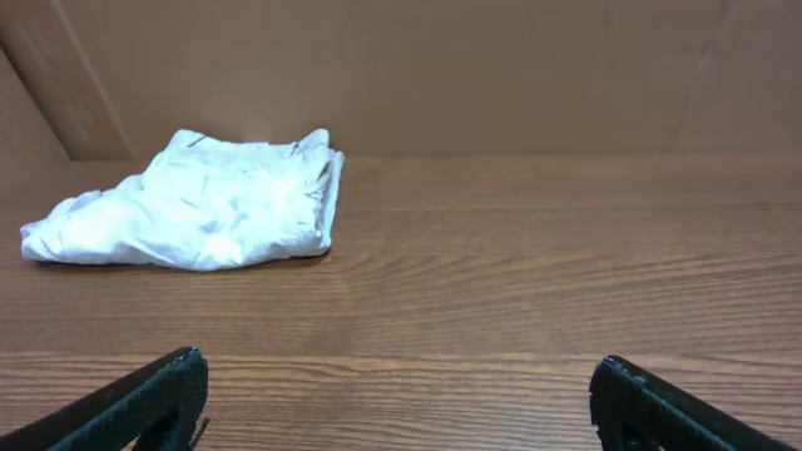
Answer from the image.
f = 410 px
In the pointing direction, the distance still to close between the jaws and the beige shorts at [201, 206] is 312 mm.
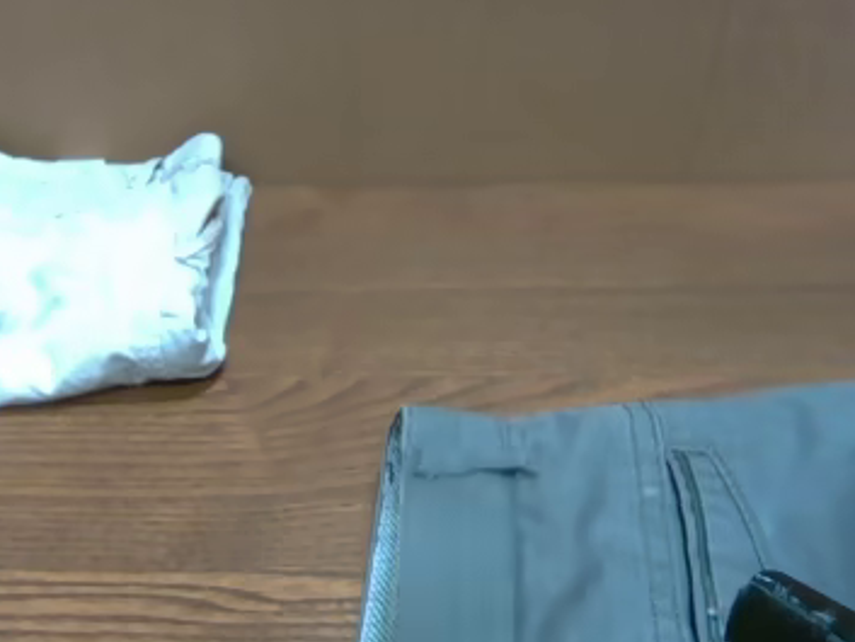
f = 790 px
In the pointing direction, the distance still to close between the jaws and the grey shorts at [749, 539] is 154 mm.
